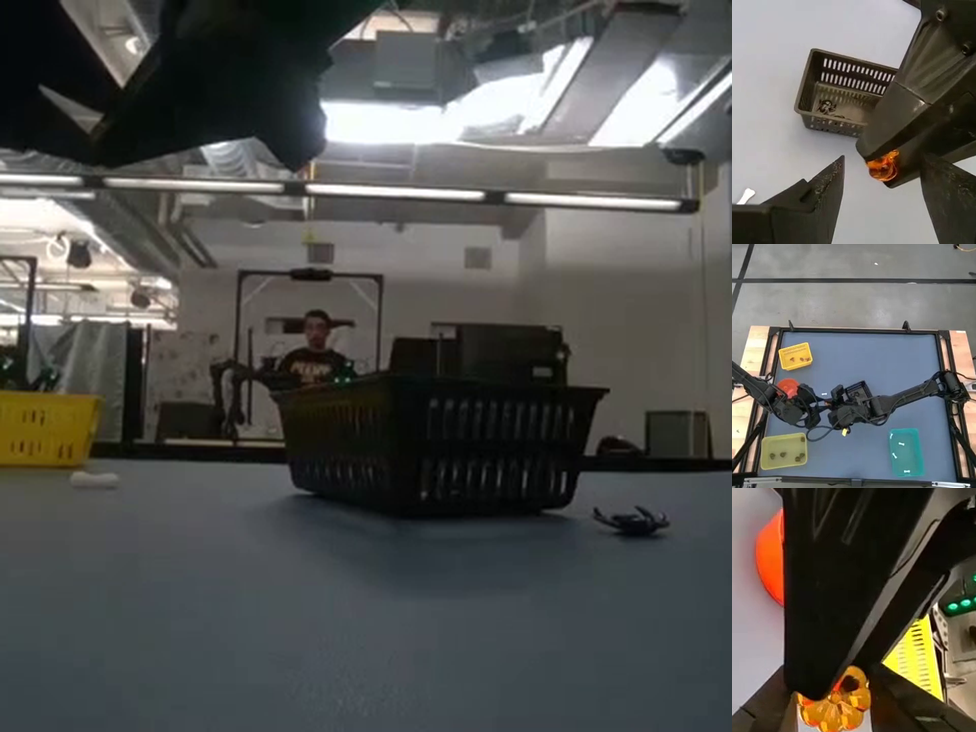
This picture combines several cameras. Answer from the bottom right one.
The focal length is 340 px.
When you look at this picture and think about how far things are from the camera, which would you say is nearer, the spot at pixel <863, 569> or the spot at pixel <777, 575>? The spot at pixel <863, 569>
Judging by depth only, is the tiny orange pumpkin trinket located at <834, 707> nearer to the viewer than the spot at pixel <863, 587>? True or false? False
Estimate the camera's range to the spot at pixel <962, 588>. Around 3.625 m
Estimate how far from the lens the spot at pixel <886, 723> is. Around 0.083 m
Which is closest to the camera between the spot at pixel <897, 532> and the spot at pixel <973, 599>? The spot at pixel <897, 532>
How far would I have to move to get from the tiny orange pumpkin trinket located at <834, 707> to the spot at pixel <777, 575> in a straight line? Around 0.234 m
